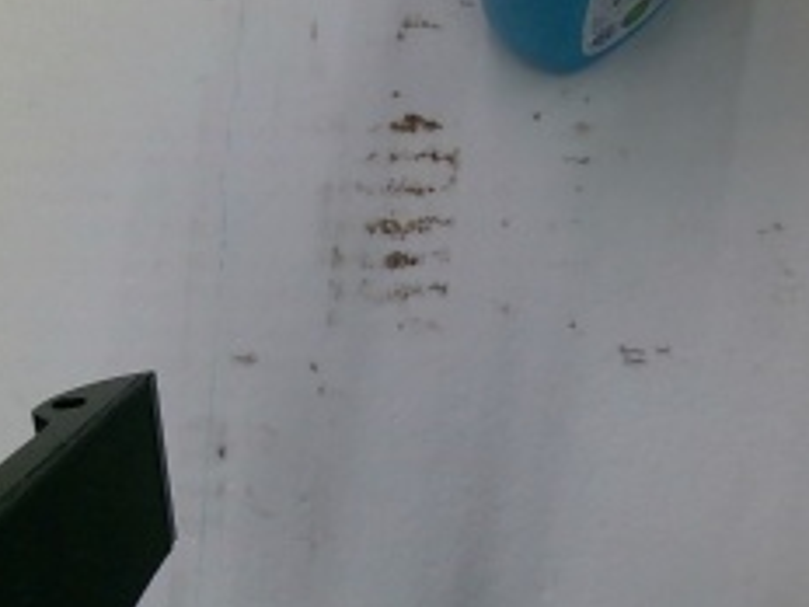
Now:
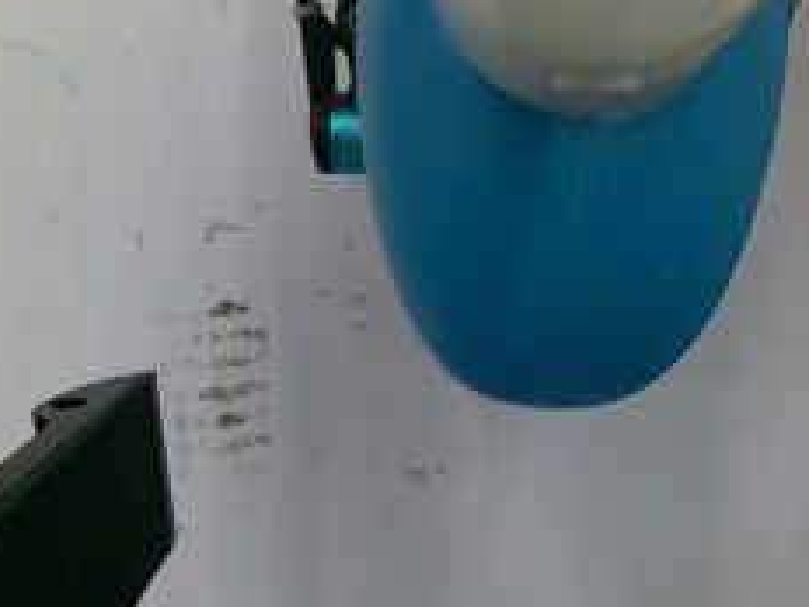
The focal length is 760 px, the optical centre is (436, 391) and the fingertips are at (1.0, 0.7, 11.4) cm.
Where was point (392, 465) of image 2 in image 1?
[600, 339]
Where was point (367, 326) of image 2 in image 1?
[588, 162]
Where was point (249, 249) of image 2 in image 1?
[449, 53]
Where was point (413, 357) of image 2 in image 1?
[641, 209]
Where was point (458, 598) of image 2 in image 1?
[666, 517]
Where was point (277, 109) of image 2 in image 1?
out of view
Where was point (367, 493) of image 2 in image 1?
[564, 370]
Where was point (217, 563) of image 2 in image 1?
[365, 439]
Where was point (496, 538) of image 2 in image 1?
[725, 446]
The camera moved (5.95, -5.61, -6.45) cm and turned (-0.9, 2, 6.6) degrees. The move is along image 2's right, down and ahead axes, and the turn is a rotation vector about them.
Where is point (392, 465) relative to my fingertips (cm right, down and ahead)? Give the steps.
Same point in image 1: (600, 339)
Lens distortion: small
With the camera's turn undone = (600, 339) rotated by (0.9, -2, -6.6) degrees = (565, 311)
Shift in x = 565 − 392 = 173 px
Pixels from centre = 565 − 436 = 129 px
Depth = (focal length × move right − pixels from centre × move ahead) ÷ shift = (760 × 5.95 − 129 × (-6.45)) ÷ 173 = (4522 − (-832.05)) ÷ 173 = 5354.05 ÷ 173 = 30.9 cm
Right of the camera = (x − centre x) × depth ÷ focal length = (392 − 436) × 30.9 ÷ 760 = -1.8 cm
Down from the camera = (y − centre y) × depth ÷ focal length = (465 − 391) × 30.9 ÷ 760 = 3.0 cm
Offset = (right, down, depth) − fingertips = (-1.8, 3.0, 30.9) − (1.0, 0.7, 11.4) = (-2.8, 2.3, 19.5) cm
Would the fingertips close on that exact spot? no
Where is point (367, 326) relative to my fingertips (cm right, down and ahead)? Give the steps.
Same point in image 1: (588, 162)
Lens distortion: small
With the camera's turn undone = (588, 162) rotated by (0.9, -2, -6.6) degrees = (533, 136)
Shift in y = 136 − 326 = -190 px
Pixels from centre = 136 − 391 = -255 px
Depth = (focal length × move down − pixels from centre × move ahead) ÷ shift = (760 × (-5.61) − (-255) × (-6.45)) ÷ (-190) = (-4263.6 − 1644.75) ÷ (-190) = -5908.35 ÷ (-190) = 31.1 cm
Right of the camera = (x − centre x) × depth ÷ focal length = (367 − 436) × 31.1 ÷ 760 = -2.8 cm
Down from the camera = (y − centre y) × depth ÷ focal length = (326 − 391) × 31.1 ÷ 760 = -2.7 cm
Offset = (right, down, depth) − fingertips = (-2.8, -2.7, 31.1) − (1.0, 0.7, 11.4) = (-3.8, -3.4, 19.7) cm
Would the fingertips close on that exact spot? no
